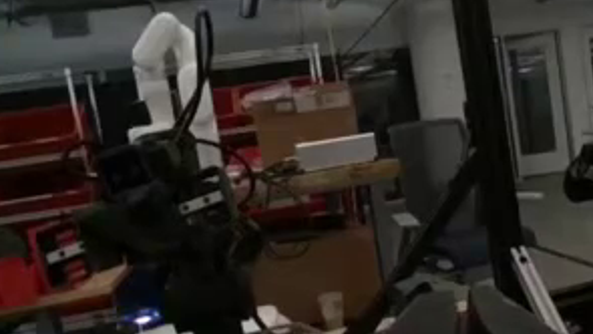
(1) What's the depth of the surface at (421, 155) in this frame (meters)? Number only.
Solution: 2.814
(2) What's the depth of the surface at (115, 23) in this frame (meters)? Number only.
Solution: 4.963
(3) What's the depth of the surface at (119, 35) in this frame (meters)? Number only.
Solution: 4.951
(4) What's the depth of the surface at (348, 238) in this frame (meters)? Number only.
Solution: 2.415
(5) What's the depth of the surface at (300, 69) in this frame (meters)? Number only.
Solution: 5.049
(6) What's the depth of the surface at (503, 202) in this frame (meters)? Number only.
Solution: 0.731
